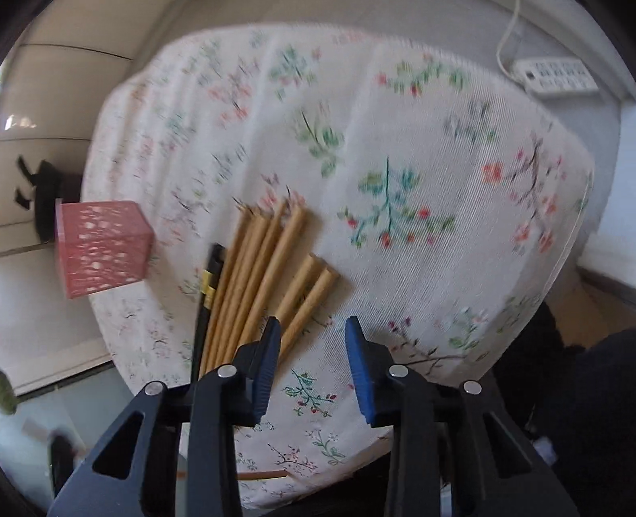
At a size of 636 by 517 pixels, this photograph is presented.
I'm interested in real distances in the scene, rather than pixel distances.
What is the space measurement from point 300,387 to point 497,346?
12.7 cm

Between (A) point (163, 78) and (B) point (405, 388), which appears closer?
(B) point (405, 388)

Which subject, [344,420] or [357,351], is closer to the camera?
[357,351]

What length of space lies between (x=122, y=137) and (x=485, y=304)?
0.415 metres

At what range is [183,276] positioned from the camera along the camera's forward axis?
0.192 meters

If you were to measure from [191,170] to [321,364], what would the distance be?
17.4 centimetres

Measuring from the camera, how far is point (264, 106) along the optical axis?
0.137 meters

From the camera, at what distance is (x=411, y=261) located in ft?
0.377

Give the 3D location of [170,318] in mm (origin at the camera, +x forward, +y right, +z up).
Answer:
(214, -148, -60)

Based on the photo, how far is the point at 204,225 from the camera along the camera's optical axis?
0.171m

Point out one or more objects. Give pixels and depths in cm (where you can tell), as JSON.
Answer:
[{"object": "holder", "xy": [100, 247], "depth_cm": 15.7}, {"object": "black chopstick", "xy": [207, 287], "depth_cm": 17.2}, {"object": "power strip", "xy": [556, 76]}]

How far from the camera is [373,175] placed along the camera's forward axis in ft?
0.384

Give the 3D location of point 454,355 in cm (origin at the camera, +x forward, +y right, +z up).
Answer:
(10.8, 7.2, -5.0)

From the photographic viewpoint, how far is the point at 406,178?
0.362ft

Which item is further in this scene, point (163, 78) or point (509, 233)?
point (163, 78)

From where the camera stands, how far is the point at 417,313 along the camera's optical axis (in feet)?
0.380

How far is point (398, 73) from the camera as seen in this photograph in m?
0.101

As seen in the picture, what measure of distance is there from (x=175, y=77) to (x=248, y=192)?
0.181 m
